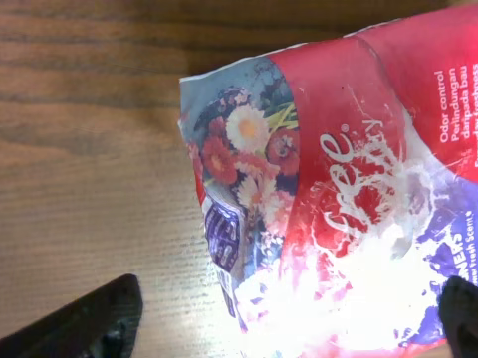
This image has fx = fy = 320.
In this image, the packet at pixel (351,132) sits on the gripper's right.
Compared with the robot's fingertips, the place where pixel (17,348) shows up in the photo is lower.
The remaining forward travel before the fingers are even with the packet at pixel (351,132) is 2.5 cm.
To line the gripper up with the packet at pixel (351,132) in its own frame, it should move 2.0 cm right and 4.2 cm up.
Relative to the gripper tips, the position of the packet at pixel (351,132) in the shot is higher.
